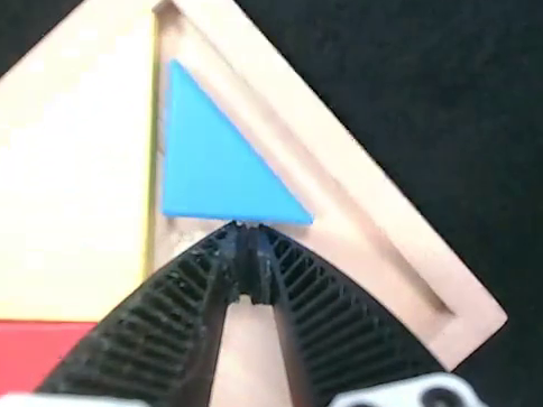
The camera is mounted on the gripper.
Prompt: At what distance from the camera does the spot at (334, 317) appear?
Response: 3.9 inches

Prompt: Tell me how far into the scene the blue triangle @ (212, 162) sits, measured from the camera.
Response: 4.6 inches

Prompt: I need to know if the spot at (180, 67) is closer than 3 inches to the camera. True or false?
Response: false

